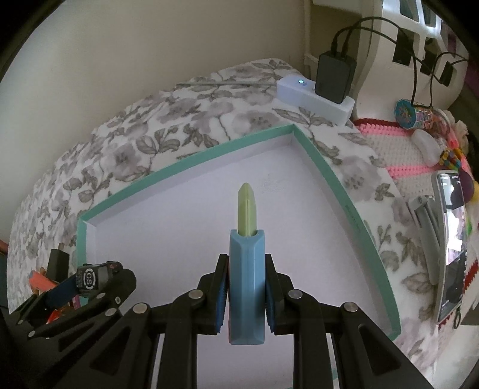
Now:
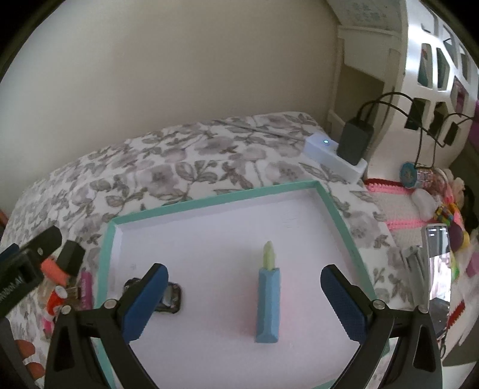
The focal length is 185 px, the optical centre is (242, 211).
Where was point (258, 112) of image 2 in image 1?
[224, 67]
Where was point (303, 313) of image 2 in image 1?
hidden
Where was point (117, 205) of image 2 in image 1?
[88, 200]
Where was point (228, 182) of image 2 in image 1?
[192, 145]
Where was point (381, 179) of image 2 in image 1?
[374, 119]
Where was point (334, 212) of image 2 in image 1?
[319, 161]
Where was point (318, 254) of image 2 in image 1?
[305, 215]
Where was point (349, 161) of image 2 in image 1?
[332, 99]
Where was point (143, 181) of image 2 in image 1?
[109, 167]
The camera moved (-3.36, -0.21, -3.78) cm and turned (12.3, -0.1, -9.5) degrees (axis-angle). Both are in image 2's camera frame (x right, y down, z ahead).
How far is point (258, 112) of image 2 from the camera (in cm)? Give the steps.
Match in image 1: (224, 67)
Lens distortion: too large to triangulate
Depth ≈ 44.7 cm
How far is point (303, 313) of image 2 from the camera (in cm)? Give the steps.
Match in image 1: hidden, so can't triangulate
Depth ≈ 16.0 cm
